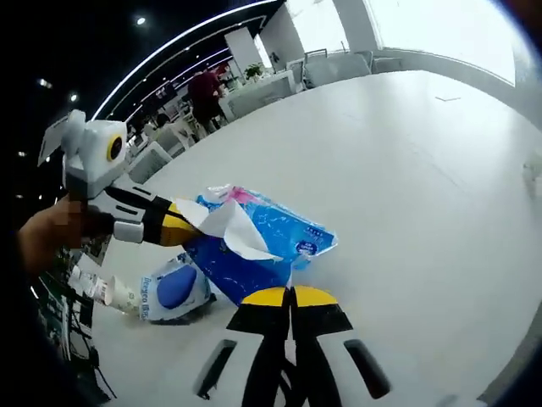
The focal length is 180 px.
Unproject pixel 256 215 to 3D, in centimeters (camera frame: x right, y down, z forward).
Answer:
(-2.7, 0.7, 16.2)

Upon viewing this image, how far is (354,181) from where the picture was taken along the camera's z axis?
0.993 ft

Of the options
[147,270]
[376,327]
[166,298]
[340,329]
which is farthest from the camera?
[147,270]

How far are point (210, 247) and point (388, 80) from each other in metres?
1.120

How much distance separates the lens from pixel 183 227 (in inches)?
6.30

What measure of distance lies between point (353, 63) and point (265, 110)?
2.795ft

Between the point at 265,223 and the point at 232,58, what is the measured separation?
555.2 centimetres

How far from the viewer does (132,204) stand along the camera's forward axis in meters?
0.144

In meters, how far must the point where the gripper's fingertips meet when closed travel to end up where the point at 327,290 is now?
0.097

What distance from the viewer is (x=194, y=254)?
0.546ft

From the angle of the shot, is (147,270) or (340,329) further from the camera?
(147,270)

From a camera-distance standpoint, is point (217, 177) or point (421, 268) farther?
point (217, 177)

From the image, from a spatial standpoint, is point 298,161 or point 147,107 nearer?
point 298,161

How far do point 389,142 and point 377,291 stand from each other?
1.058ft

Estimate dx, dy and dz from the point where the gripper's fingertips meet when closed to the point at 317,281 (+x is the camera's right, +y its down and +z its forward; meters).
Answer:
(0.029, 0.040, 0.087)

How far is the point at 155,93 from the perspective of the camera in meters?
2.002

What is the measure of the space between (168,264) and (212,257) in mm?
236

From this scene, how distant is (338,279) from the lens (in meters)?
0.207

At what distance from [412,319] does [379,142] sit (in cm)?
35.6

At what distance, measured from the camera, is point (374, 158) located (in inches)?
12.83

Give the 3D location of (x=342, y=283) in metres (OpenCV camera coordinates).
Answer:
(0.070, 0.095, 0.202)

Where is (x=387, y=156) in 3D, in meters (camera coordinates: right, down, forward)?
(0.209, -0.105, 0.317)

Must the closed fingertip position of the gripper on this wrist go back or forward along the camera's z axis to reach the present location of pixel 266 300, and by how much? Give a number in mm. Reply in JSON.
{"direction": "back", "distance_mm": 36}

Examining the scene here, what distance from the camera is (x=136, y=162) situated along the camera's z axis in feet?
2.686

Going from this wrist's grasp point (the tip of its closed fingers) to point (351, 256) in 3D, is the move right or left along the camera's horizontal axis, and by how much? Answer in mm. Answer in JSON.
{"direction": "right", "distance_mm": 76}

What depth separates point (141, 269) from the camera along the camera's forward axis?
0.350 meters

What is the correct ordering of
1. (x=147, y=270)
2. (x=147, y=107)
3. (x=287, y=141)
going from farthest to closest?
(x=147, y=107) → (x=287, y=141) → (x=147, y=270)
